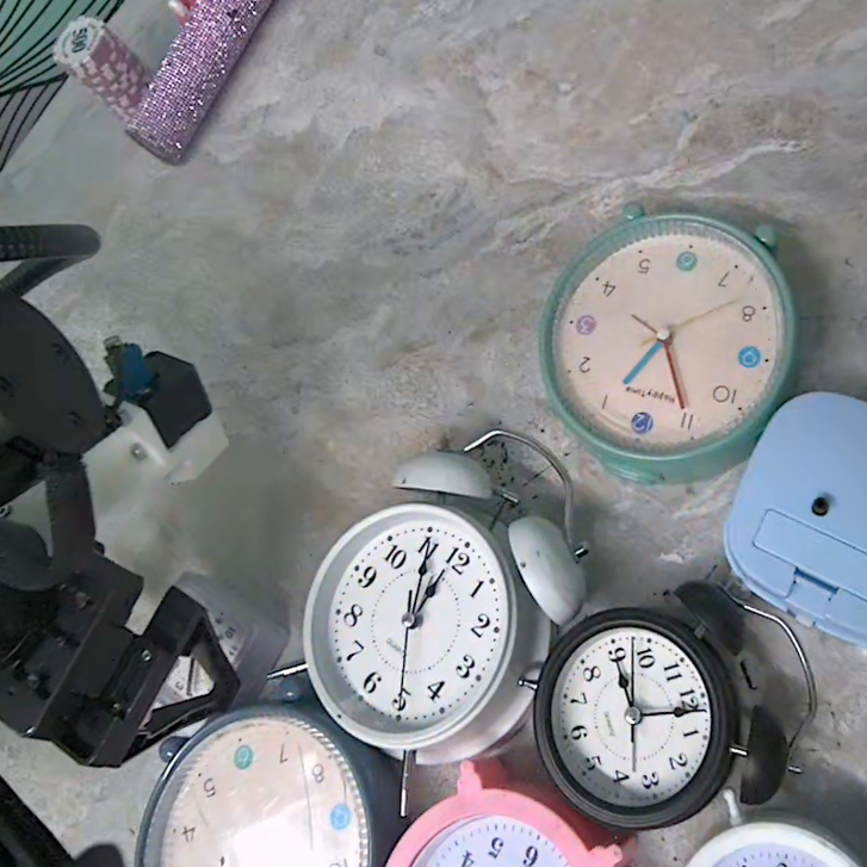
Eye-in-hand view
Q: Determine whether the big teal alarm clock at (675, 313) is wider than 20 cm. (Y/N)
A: N
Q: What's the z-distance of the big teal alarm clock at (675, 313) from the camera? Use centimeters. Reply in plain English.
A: The depth is 39.5 cm.
